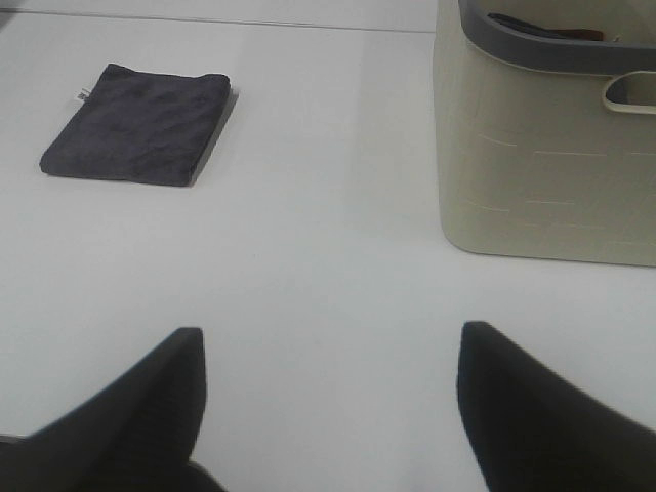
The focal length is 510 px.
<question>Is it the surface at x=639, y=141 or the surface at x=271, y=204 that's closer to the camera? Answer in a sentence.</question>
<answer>In this photo, of the surface at x=639, y=141 and the surface at x=271, y=204, the one closer to the camera is the surface at x=639, y=141.</answer>
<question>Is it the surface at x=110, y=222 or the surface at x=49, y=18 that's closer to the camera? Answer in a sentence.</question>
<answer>In this photo, of the surface at x=110, y=222 and the surface at x=49, y=18, the one closer to the camera is the surface at x=110, y=222.</answer>
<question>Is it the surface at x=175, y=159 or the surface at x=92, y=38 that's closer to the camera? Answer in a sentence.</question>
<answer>In this photo, of the surface at x=175, y=159 and the surface at x=92, y=38, the one closer to the camera is the surface at x=175, y=159.</answer>
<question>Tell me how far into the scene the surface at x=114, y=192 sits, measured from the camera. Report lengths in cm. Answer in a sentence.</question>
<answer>Along the camera's viewing axis, the surface at x=114, y=192 is 49.9 centimeters out.</answer>
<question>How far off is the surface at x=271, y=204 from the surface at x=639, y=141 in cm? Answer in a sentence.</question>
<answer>Measured in 3D, the distance from the surface at x=639, y=141 to the surface at x=271, y=204 is 30.0 centimeters.</answer>
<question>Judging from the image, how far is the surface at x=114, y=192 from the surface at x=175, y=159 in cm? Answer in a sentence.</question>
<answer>The estimated distance from the surface at x=175, y=159 to the surface at x=114, y=192 is 6.6 centimeters.</answer>
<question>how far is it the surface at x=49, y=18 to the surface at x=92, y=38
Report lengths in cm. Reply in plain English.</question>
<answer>Straight-line distance, the surface at x=49, y=18 to the surface at x=92, y=38: 9.1 centimeters.</answer>
